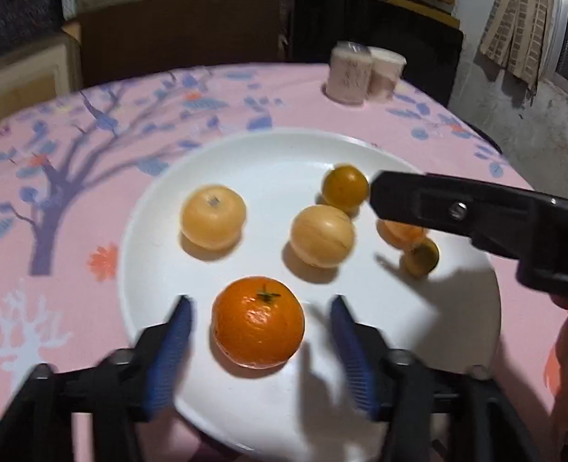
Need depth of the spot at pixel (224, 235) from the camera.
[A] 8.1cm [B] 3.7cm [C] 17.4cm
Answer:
C
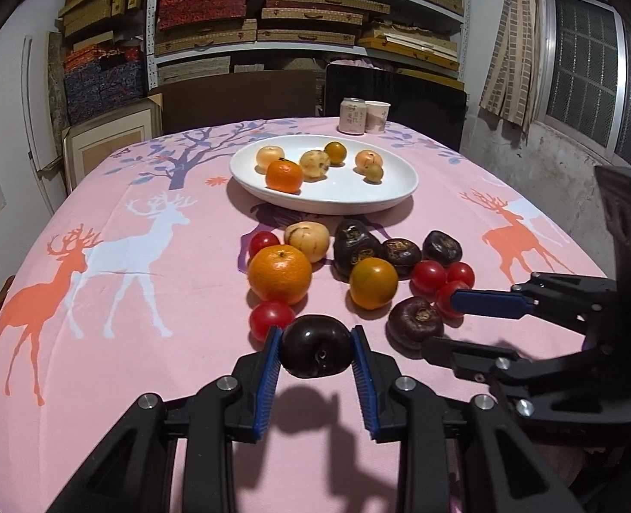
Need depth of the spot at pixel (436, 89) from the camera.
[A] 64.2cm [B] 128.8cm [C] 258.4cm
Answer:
B
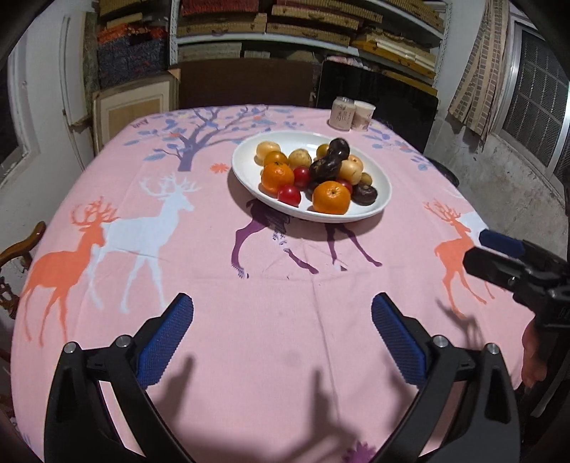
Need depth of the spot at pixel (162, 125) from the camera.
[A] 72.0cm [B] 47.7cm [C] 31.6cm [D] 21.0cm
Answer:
B
